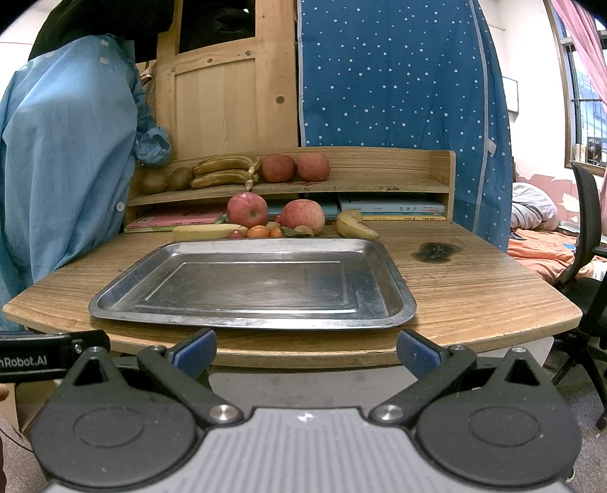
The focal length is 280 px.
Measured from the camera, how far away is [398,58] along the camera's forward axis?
1.544 ft

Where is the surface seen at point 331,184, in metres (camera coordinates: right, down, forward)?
(0.045, -0.145, 0.503)

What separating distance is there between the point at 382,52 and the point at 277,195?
0.399 meters

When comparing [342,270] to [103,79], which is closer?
[342,270]

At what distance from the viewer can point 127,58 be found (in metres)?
0.465

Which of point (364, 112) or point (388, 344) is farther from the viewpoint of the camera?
point (364, 112)

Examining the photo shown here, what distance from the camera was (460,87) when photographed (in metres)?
0.463

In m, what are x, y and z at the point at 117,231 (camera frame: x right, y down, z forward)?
(-0.402, -0.066, 0.499)

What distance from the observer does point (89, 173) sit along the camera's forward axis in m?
0.372

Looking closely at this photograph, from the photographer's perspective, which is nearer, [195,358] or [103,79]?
[195,358]

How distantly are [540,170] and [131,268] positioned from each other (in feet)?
11.186

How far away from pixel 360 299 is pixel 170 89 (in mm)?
645

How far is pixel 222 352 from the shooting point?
0.185 metres

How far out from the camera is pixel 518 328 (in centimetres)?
17.5

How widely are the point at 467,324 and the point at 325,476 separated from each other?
202mm

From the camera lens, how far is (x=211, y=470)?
3.6 centimetres

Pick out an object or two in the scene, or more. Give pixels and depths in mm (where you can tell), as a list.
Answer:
- empty steel tray [391,273]: 258 mm
- office chair [588,218]

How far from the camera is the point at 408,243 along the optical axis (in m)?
0.376
